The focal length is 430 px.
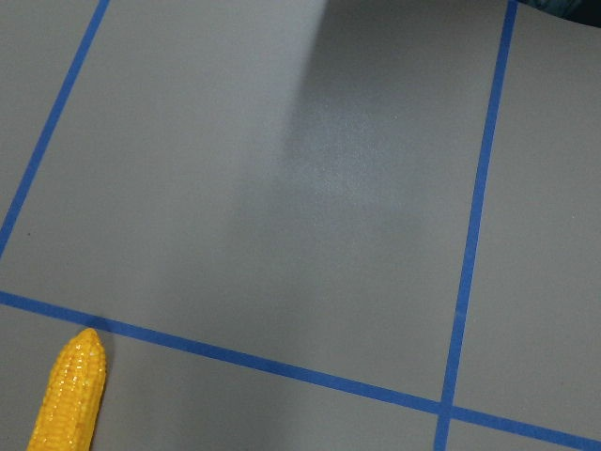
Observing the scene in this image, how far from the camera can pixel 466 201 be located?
1.303ft

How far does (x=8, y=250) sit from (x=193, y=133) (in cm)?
19.0

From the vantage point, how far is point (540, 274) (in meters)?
0.38

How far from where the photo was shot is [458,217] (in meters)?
0.39

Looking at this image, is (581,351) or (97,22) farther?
(97,22)

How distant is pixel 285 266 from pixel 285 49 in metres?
0.21

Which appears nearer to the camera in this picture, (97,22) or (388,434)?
(388,434)

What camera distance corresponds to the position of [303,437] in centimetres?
34.8

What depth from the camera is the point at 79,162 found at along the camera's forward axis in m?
0.40

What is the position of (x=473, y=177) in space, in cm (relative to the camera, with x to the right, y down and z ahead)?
(16.1, -4.4, 40.3)

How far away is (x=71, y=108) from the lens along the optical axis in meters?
0.41

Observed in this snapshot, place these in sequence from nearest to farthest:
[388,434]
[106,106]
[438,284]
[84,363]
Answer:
[84,363] → [388,434] → [438,284] → [106,106]

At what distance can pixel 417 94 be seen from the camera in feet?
1.38

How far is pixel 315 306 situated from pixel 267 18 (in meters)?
0.29

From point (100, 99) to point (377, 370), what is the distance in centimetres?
35.2

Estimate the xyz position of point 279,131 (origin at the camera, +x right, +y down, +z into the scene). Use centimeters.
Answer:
(-2.0, -8.7, 40.8)

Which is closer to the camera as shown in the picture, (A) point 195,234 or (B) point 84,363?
(B) point 84,363

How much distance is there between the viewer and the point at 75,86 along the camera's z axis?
41.2 cm

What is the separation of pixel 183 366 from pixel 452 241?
0.840 ft

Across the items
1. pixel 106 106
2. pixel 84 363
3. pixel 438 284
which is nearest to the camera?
pixel 84 363

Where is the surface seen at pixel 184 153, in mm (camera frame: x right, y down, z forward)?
(-107, -65, 400)

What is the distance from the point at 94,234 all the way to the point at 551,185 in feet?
1.37

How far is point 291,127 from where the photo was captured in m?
0.41
